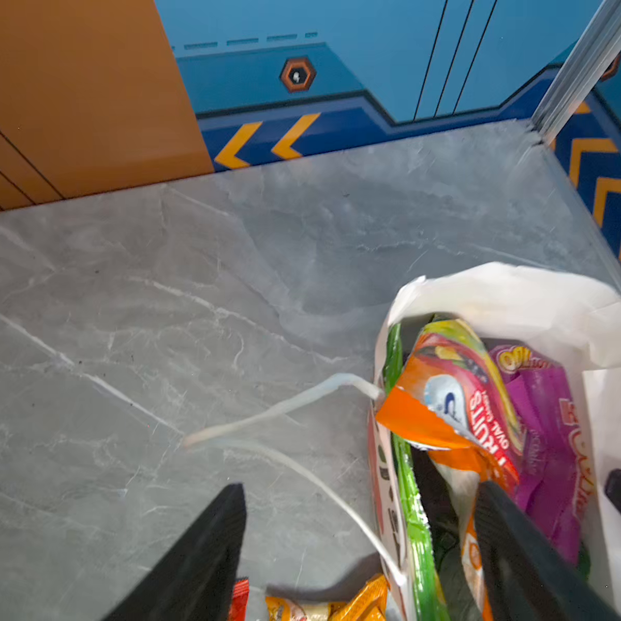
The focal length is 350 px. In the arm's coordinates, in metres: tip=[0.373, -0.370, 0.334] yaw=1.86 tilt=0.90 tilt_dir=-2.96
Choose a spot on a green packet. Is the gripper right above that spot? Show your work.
Green packet: pixel (420, 546)
Where the gripper would land: (319, 483)
Gap right in the picture ≈ 0.048 m
Gap up in the picture ≈ -0.026 m
Picture right, in the arm's axes = (cos(yaw), sin(yaw)) = (cos(1.86), sin(1.86)) = (-0.285, 0.958)
Picture up, in the arm's axes = (-sin(yaw), cos(yaw)) = (-0.958, -0.285)
Move = gap right × picture right + gap up × picture up = 0.048 × (-0.285, 0.958) + (-0.026) × (-0.958, -0.285) = (0.011, 0.053) m
Goal = tip + move = (0.373, -0.370) + (0.011, 0.053) = (0.384, -0.317) m
Length of the move = √(0.011² + 0.053²) = 0.054 m
Lined up (within 0.02 m)? 0.054 ≥ 0.02, so no
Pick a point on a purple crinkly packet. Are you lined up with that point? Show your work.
Purple crinkly packet: pixel (555, 488)
Where the gripper would land: (319, 483)
Gap right in the picture ≈ 0.156 m
Gap up in the picture ≈ -0.003 m
Picture right, in the arm's axes = (cos(yaw), sin(yaw)) = (cos(1.86), sin(1.86)) = (-0.285, 0.958)
Picture up, in the arm's axes = (-sin(yaw), cos(yaw)) = (-0.958, -0.285)
Move = gap right × picture right + gap up × picture up = 0.156 × (-0.285, 0.958) + (-0.003) × (-0.958, -0.285) = (-0.042, 0.150) m
Goal = tip + move = (0.373, -0.370) + (-0.042, 0.150) = (0.331, -0.220) m
Length of the move = √((-0.042)² + 0.150²) = 0.156 m
Lined up (within 0.02 m)? 0.156 ≥ 0.02, so no
